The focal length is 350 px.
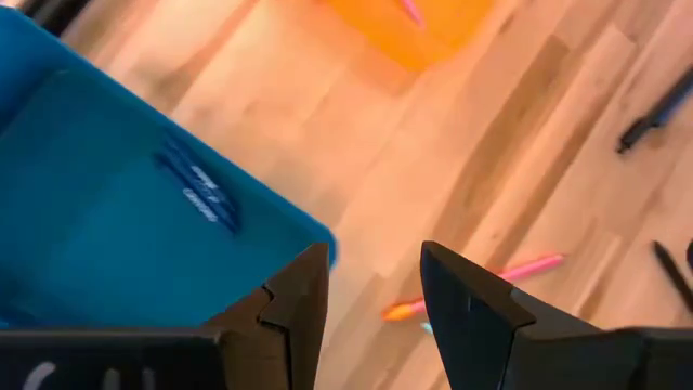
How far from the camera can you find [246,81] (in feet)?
0.94

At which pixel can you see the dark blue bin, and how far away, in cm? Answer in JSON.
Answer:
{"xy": [131, 217], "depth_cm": 27.1}

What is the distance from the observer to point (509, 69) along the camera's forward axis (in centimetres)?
32.6

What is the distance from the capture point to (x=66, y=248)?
0.26 metres

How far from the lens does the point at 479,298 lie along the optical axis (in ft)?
0.23

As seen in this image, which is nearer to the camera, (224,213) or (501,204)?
(224,213)

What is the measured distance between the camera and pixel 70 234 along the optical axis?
263 millimetres

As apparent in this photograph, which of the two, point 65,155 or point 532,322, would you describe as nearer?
point 532,322

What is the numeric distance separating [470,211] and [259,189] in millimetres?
188

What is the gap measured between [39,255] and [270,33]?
24.6 cm

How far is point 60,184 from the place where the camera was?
10.33 inches

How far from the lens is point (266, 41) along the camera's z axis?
29.1cm

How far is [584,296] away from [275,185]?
30.9 cm

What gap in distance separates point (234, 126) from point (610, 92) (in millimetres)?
359

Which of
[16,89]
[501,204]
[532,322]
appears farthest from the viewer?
[501,204]

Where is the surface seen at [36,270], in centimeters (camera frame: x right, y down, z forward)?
(-23.2, 5.3, 25.8)

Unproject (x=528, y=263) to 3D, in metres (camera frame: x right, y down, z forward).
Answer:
(0.168, 0.061, 0.325)

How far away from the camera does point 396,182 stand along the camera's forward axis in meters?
0.31
